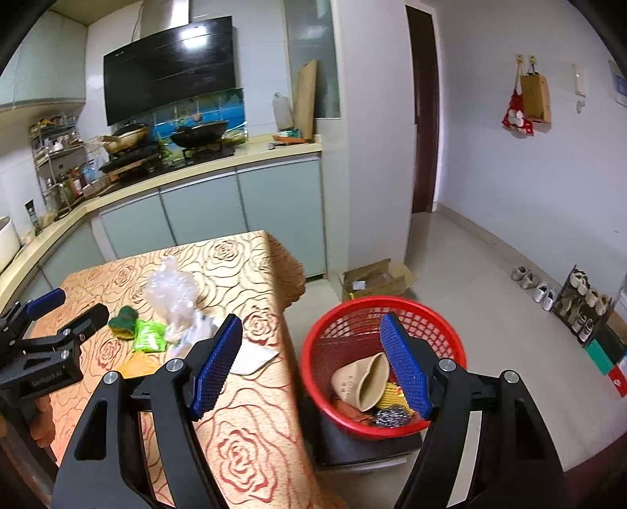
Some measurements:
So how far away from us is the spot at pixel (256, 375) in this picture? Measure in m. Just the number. 0.246
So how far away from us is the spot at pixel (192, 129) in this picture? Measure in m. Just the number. 0.882
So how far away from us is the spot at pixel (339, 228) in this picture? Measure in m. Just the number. 1.059
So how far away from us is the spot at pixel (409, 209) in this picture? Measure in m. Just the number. 1.006
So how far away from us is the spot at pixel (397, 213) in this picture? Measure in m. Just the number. 0.997
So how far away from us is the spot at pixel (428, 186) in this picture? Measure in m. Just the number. 2.042
